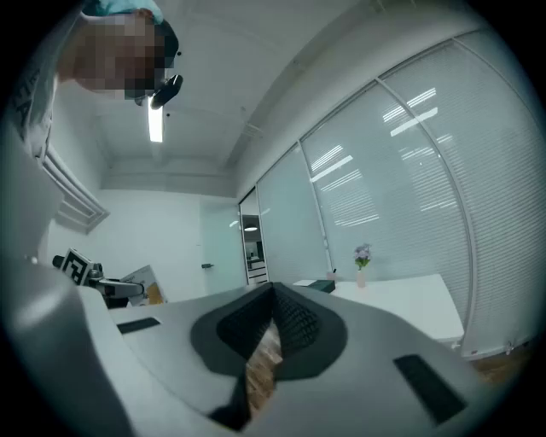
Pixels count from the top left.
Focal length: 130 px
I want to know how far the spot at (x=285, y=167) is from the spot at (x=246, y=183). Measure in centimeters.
Straight line: 132.4 cm.
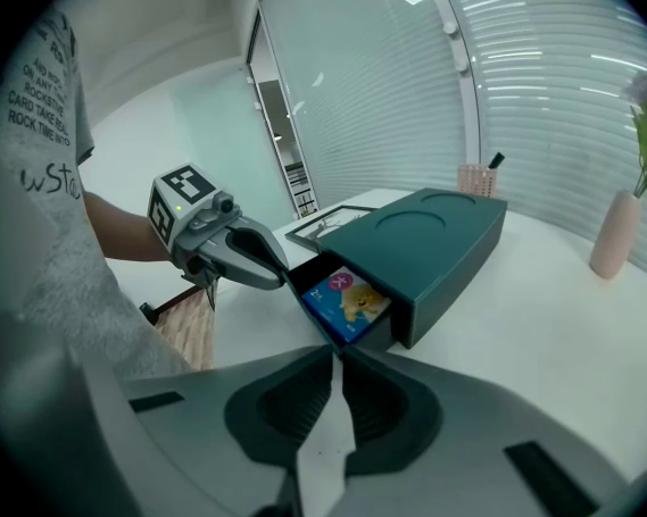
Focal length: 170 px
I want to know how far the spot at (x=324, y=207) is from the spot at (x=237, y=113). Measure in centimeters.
Straight line: 166.2 cm.
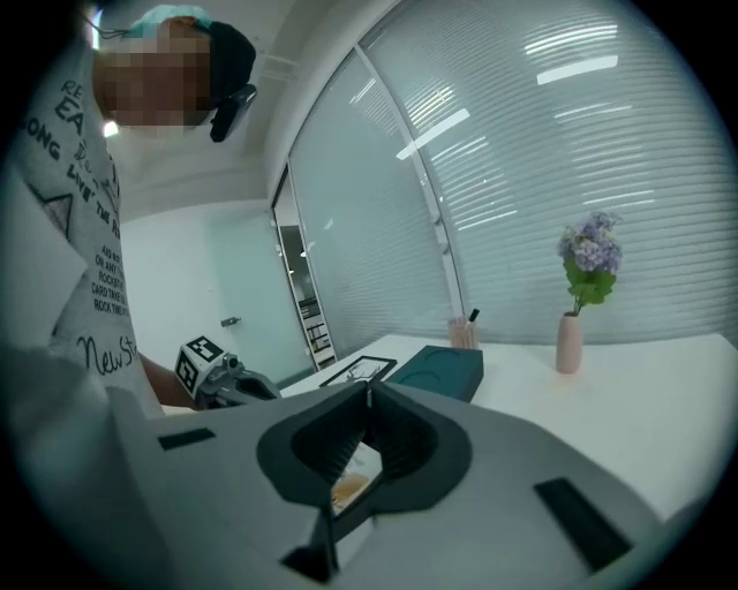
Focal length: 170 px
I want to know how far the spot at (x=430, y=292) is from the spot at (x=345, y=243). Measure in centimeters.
Straight line: 57.2 cm.
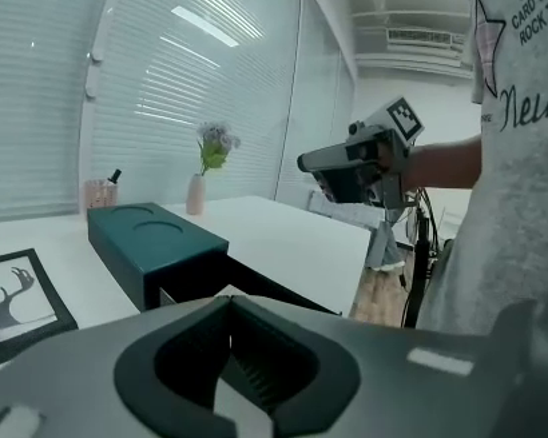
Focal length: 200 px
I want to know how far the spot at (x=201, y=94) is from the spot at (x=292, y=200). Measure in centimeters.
Straight line: 113.7 cm.
